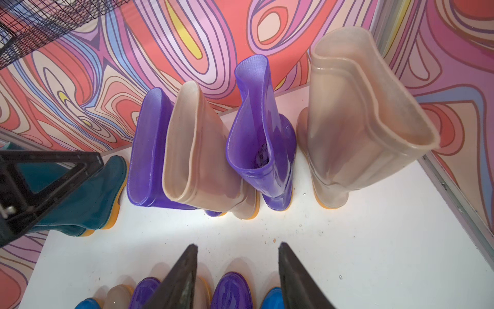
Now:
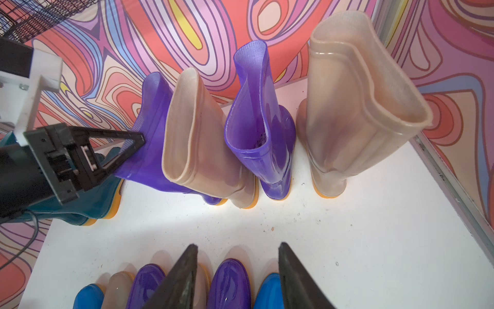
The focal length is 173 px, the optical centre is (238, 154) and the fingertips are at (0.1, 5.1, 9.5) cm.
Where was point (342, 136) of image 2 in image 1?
[345, 151]
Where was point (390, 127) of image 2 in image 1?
[396, 148]
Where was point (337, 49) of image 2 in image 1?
[338, 64]
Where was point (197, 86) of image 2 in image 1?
[198, 100]
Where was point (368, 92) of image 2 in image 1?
[372, 110]
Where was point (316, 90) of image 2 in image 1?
[317, 104]
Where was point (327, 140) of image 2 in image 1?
[329, 153]
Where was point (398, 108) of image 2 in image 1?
[403, 128]
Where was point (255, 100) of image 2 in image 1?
[257, 114]
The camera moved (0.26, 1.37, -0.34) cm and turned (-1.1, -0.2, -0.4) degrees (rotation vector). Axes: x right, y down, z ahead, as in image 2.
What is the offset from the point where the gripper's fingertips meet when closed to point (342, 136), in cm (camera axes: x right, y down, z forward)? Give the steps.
In image 1: (345, 151)
Lens distortion: small, but non-square pixels can throw off triangulation
Depth by eye ≈ 21.5 cm
Right of the camera ≈ 13.0 cm
Down from the camera ≈ -2.1 cm
Offset = (right, down, depth) - fingertips = (13.0, -2.1, 21.5) - (0.1, 5.1, 9.5) = (12.9, -7.2, 12.0) cm
If I closed now, would that point be between the fingertips? no
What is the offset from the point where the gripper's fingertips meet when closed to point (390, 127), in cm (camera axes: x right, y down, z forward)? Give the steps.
In image 1: (396, 148)
Lens distortion: small, but non-square pixels can throw off triangulation
Depth by eye ≈ 14.0 cm
Right of the camera ≈ 12.4 cm
Down from the camera ≈ -2.0 cm
Offset = (right, down, depth) - fingertips = (12.4, -2.0, 14.0) - (0.1, 5.1, 9.5) = (12.3, -7.1, 4.5) cm
If I closed now, would that point be between the fingertips? no
